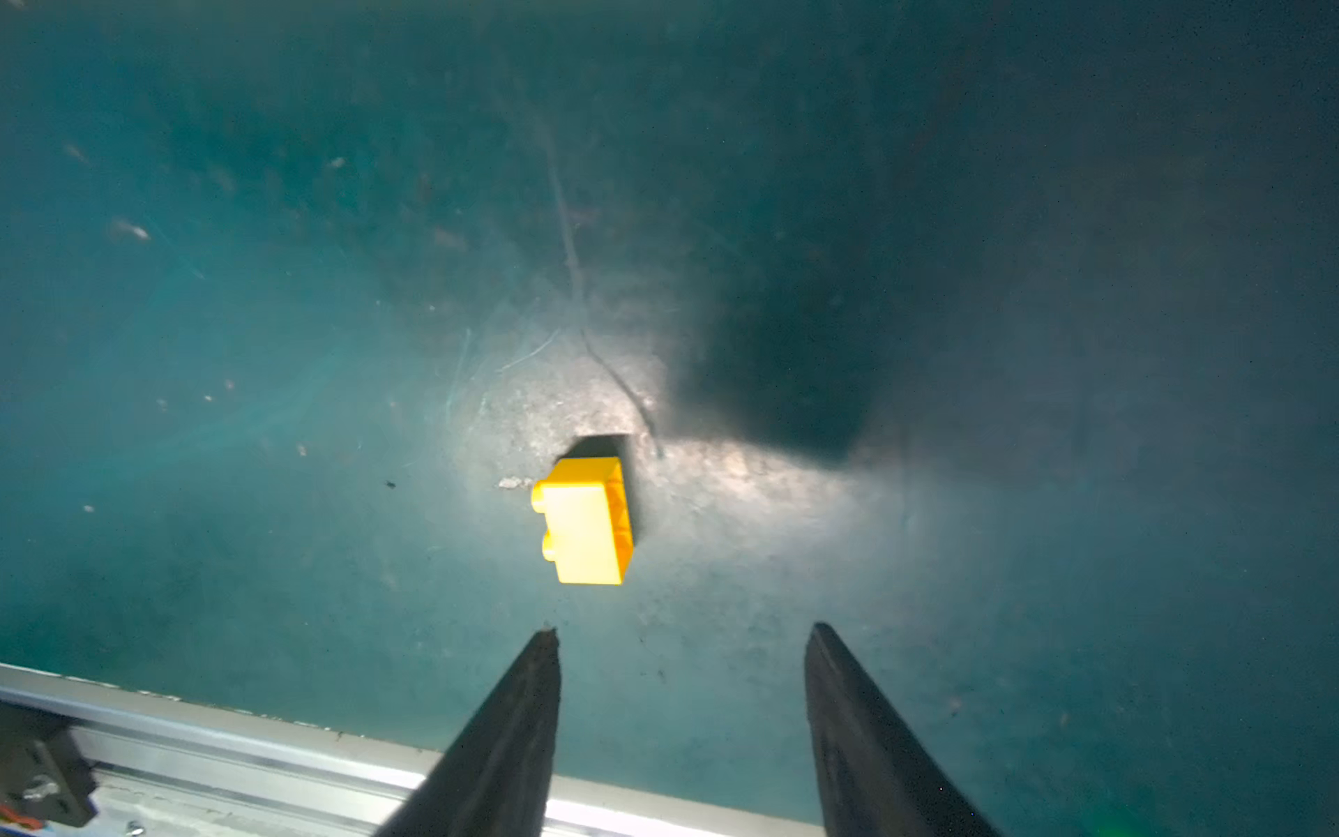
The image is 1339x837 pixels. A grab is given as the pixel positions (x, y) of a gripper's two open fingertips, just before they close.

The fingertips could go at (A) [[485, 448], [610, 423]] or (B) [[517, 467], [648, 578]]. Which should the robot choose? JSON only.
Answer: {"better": "B", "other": "slips"}

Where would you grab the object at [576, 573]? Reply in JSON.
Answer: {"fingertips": [[517, 510], [661, 511]]}

